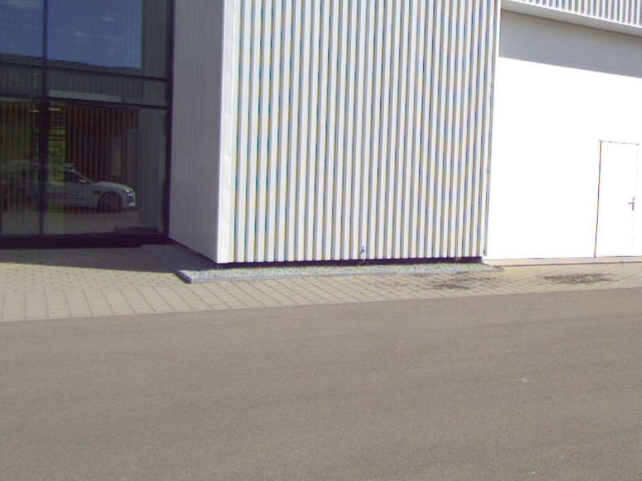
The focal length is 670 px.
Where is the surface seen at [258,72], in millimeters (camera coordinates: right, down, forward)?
(-869, -2287, 9538)

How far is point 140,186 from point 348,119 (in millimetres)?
7249

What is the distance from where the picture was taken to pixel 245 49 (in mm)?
9455

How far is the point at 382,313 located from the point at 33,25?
842cm

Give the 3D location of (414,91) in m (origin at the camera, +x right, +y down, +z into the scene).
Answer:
(1.50, -2.28, 10.52)

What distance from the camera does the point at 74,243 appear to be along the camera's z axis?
12515 millimetres

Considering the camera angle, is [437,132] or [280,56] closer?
[280,56]

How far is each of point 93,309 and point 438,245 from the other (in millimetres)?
5799

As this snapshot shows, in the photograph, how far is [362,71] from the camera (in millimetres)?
10122

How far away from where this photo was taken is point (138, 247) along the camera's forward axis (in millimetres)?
12122

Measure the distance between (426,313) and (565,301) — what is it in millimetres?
2130

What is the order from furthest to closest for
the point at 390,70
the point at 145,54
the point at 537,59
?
the point at 145,54 → the point at 537,59 → the point at 390,70

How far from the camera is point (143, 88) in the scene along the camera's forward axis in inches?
606

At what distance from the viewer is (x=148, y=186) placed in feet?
42.6

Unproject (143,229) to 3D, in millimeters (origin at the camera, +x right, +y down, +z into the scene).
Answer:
(-3761, -238, 14945)

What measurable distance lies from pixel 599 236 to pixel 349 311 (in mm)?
8055

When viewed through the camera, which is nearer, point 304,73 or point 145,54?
point 304,73

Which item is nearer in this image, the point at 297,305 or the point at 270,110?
the point at 297,305

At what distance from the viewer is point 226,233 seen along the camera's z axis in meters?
9.62

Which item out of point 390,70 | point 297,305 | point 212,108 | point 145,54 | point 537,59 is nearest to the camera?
point 297,305

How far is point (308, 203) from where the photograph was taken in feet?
33.0

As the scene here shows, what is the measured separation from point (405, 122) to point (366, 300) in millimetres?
3712

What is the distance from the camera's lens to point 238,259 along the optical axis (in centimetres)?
986
